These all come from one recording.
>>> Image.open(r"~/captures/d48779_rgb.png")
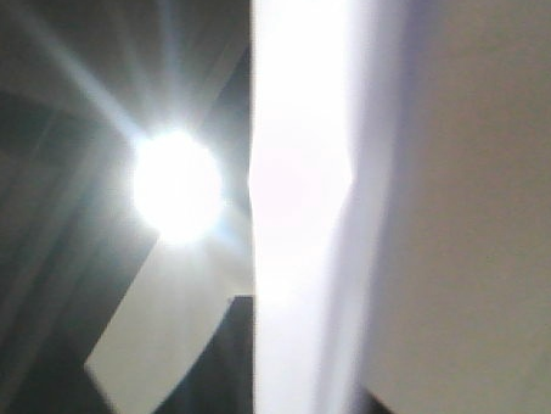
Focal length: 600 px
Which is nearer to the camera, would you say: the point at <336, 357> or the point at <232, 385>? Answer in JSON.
{"answer": "point at <232, 385>"}
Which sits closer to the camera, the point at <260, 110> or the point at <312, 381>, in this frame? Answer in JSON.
{"answer": "point at <312, 381>"}
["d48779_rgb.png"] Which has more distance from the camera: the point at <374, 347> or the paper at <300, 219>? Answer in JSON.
{"answer": "point at <374, 347>"}
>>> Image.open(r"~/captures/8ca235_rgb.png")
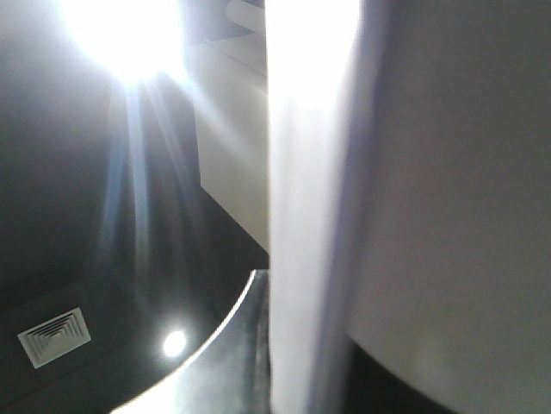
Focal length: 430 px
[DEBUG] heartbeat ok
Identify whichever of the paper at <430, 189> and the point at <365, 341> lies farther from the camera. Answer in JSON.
{"answer": "point at <365, 341>"}
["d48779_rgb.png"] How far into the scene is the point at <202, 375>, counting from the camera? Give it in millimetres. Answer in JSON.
{"answer_mm": 87}
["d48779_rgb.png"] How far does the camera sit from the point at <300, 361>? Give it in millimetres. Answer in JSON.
{"answer_mm": 90}
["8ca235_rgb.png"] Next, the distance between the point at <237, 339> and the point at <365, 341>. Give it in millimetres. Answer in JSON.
{"answer_mm": 43}
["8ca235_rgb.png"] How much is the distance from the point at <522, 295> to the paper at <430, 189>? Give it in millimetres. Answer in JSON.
{"answer_mm": 22}
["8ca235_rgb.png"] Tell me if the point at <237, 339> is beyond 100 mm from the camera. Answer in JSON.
{"answer": false}
